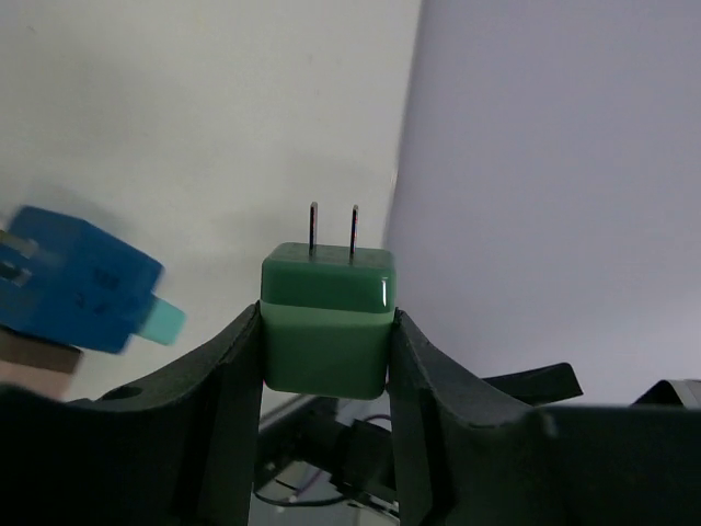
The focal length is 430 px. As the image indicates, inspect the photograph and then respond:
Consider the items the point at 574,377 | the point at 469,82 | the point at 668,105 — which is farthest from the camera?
the point at 469,82

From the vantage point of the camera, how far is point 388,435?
517mm

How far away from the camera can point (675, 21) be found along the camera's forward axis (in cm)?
59.9

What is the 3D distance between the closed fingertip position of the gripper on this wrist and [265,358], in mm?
29

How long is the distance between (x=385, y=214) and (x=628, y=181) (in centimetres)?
36.8

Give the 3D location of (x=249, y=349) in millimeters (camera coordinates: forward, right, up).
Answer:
(112, -26, -22)

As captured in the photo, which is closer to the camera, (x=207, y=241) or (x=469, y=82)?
(x=207, y=241)

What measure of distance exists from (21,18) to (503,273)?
0.68 metres

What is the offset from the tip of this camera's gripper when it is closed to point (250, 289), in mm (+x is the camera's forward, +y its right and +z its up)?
(274, -91, -6)

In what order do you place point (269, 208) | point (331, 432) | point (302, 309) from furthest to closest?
point (331, 432)
point (269, 208)
point (302, 309)

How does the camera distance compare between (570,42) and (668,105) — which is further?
(570,42)

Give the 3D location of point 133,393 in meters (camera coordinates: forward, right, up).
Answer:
(0.073, -0.037, -0.022)

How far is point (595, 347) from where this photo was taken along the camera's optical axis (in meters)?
0.67

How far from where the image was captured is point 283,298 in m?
0.12

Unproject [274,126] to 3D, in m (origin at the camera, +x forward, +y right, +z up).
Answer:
(0.408, -0.071, 0.133)

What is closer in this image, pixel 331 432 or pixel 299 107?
pixel 299 107

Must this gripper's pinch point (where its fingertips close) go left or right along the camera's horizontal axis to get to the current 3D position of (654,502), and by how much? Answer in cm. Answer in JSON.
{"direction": "right", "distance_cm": 2.7}

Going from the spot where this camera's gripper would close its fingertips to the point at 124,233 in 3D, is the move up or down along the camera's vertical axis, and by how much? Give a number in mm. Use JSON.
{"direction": "up", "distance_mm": 39}

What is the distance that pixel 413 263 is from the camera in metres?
0.80

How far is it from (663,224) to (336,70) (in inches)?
20.40

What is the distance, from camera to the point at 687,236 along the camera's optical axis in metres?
0.61

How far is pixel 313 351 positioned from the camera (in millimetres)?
129

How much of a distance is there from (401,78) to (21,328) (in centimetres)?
59.6

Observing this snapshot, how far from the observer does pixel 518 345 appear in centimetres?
72.6

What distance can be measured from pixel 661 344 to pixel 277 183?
0.61m

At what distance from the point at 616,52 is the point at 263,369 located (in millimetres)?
747

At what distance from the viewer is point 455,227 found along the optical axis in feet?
2.50
